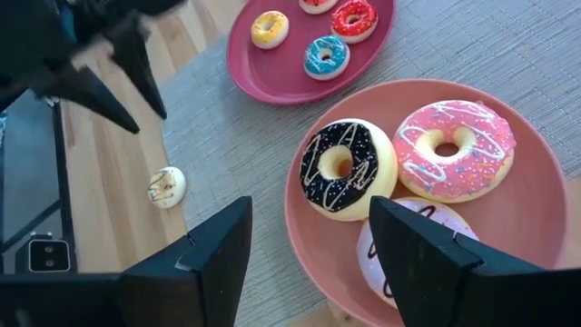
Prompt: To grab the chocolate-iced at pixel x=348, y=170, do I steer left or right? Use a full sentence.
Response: To center on the chocolate-iced at pixel x=348, y=170, the arm must translate right.

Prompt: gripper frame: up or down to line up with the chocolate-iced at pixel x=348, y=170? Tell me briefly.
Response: It's down in the gripper's frame.

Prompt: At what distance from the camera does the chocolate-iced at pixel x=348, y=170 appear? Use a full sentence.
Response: In this image, the depth of the chocolate-iced at pixel x=348, y=170 is roughly 0.233 m.

